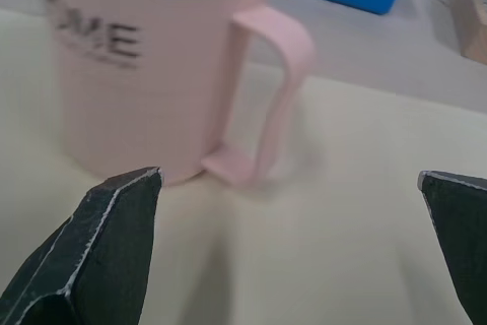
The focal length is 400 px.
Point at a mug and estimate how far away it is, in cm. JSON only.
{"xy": [155, 36], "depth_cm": 12.5}
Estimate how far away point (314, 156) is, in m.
0.210
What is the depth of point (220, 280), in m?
0.148
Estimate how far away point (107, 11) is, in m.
0.120
